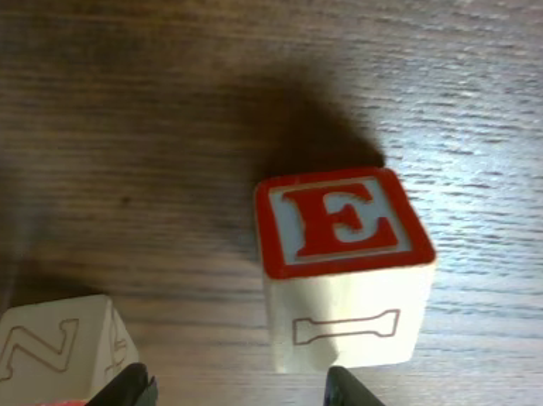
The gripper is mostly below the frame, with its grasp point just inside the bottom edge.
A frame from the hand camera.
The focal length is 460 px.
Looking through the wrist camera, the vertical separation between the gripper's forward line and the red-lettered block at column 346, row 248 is 3.1 cm up.
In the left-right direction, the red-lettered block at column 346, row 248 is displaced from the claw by 2.1 cm right.
